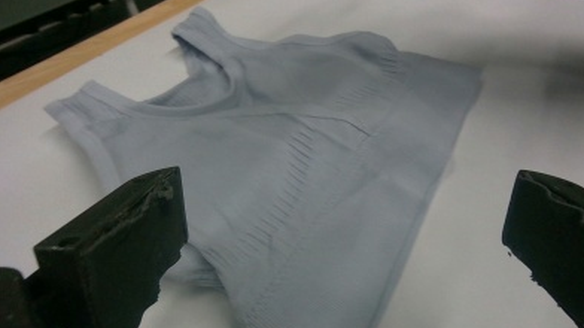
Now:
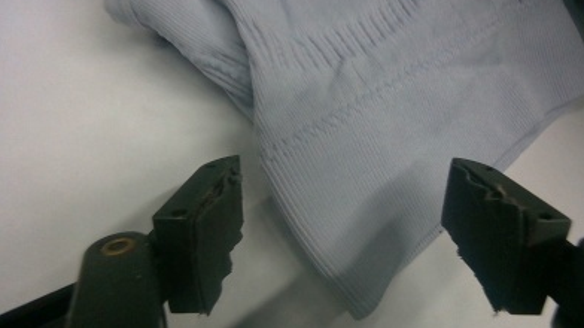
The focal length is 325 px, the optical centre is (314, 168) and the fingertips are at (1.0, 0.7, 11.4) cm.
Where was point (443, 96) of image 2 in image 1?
[345, 223]
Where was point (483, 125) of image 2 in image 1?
[383, 224]
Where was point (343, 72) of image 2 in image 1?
[273, 245]
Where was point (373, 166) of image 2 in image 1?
[314, 297]
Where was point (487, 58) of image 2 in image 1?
[367, 179]
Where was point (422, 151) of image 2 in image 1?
[346, 268]
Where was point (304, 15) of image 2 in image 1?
[239, 219]
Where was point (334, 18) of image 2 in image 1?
[257, 211]
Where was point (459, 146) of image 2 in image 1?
[373, 248]
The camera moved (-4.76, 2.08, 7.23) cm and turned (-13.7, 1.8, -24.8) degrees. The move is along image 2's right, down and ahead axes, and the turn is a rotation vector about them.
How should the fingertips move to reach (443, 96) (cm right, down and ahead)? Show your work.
In image 1: (345, 223)
Lens distortion: small
With the camera's turn undone = (345, 223) rotated by (13.7, -1.8, 24.8) degrees = (326, 153)
Disparity in x = 326 - 443 = -117 px
Pixels from centre = 326 - 314 = 12 px
Depth = (focal length * move right - pixels from centre * move ahead) / disparity = (325 * (-4.76) - 12 * 7.23) / (-117) = (-1547 - 86.76) / (-117) = -1633.76 / (-117) = 14.0 cm
Right of the camera = (x - centre x) * depth / focal length = (443 - 314) * 14.0 / 325 = 5.6 cm
Down from the camera = (y - centre y) * depth / focal length = (96 - 168) * 14.0 / 325 = -3.1 cm
Offset = (right, down, depth) - fingertips = (5.6, -3.1, 14.0) - (1.0, 0.7, 11.4) = (4.6, -3.8, 2.6) cm
Would closing now pinch that exact spot? no
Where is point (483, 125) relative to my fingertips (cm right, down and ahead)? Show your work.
In image 1: (383, 224)
Lens distortion: small
With the camera's turn undone = (383, 224) rotated by (13.7, -1.8, 24.8) degrees = (359, 169)
Disparity in x = 359 - 483 = -124 px
Pixels from centre = 359 - 314 = 45 px
Depth = (focal length * move right - pixels from centre * move ahead) / disparity = (325 * (-4.76) - 45 * 7.23) / (-124) = (-1547 - 325.35) / (-124) = -1872.35 / (-124) = 15.1 cm
Right of the camera = (x - centre x) * depth / focal length = (483 - 314) * 15.1 / 325 = 7.9 cm
Down from the camera = (y - centre y) * depth / focal length = (125 - 168) * 15.1 / 325 = -2.0 cm
Offset = (right, down, depth) - fingertips = (7.9, -2.0, 15.1) - (1.0, 0.7, 11.4) = (6.9, -2.7, 3.7) cm
Would closing now pinch that exact spot? no
